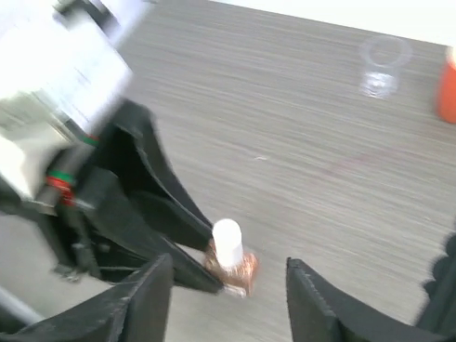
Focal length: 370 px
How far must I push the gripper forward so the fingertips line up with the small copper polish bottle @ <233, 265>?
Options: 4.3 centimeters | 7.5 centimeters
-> 4.3 centimeters
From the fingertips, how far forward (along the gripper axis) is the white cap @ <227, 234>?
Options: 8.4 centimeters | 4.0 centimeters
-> 4.0 centimeters
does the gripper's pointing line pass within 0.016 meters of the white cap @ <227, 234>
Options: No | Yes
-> No
